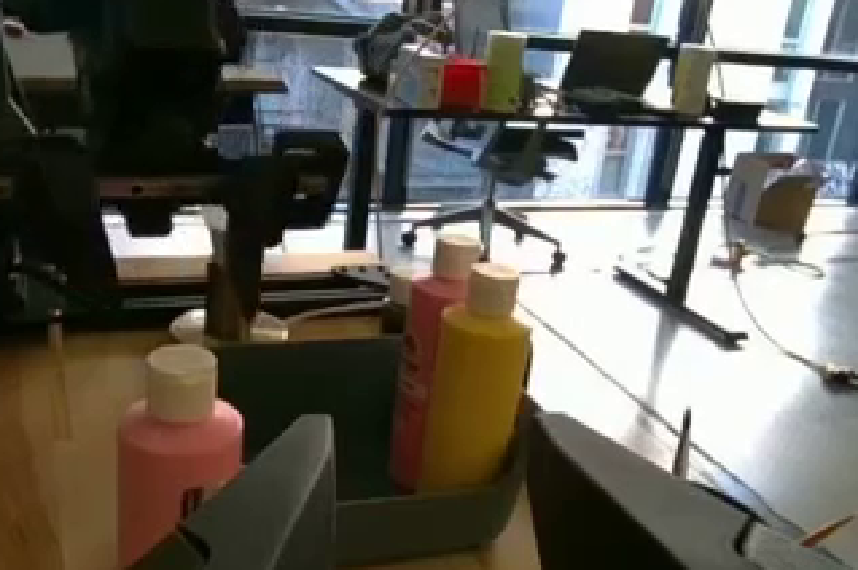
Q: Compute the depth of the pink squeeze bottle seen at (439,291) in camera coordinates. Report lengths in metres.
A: Roughly 0.507 metres from the viewpoint.
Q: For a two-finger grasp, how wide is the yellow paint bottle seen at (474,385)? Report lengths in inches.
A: Best guess: 2.0 inches.
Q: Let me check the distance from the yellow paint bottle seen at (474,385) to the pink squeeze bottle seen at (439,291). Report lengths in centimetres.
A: Just about 6.4 centimetres.
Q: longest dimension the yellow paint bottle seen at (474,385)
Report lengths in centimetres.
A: Looks like 13.0 centimetres.
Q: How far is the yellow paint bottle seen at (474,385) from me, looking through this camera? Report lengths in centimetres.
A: 47.2 centimetres or so.
